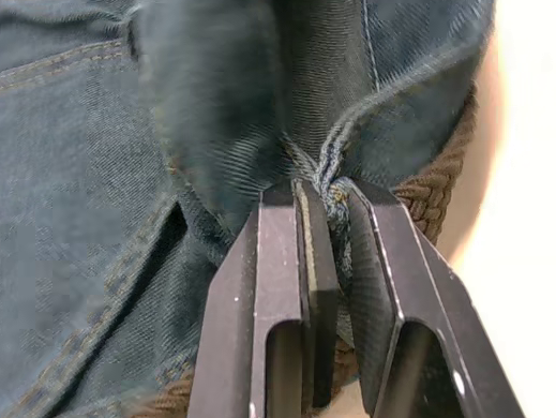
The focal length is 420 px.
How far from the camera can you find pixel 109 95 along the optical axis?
0.15 metres

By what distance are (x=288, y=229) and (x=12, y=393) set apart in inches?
4.31

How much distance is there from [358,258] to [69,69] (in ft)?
0.48

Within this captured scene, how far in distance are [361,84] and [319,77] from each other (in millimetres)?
12

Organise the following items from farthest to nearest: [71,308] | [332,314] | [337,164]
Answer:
[71,308] > [337,164] > [332,314]

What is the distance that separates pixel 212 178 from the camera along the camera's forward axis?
96 millimetres

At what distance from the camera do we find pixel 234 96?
9.7cm

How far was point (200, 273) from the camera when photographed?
112 mm

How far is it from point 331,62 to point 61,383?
0.12 meters

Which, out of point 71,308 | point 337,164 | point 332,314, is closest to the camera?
point 332,314

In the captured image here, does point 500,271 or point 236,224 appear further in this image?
point 500,271

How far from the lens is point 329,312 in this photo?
6.1 centimetres

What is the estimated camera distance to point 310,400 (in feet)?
0.23

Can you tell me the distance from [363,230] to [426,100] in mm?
48

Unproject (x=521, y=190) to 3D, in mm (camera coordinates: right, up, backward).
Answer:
(86, 7, -146)

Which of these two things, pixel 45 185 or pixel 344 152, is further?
pixel 45 185

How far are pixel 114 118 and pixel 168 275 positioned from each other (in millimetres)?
65

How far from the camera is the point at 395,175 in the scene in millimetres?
96

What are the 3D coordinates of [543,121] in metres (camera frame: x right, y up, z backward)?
(0.100, 0.033, -0.153)

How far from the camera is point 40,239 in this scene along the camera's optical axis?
143 mm

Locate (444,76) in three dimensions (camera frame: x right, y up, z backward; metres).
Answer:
(0.041, 0.033, -0.101)

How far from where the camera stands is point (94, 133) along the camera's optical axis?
0.495ft

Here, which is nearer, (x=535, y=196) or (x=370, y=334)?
(x=370, y=334)
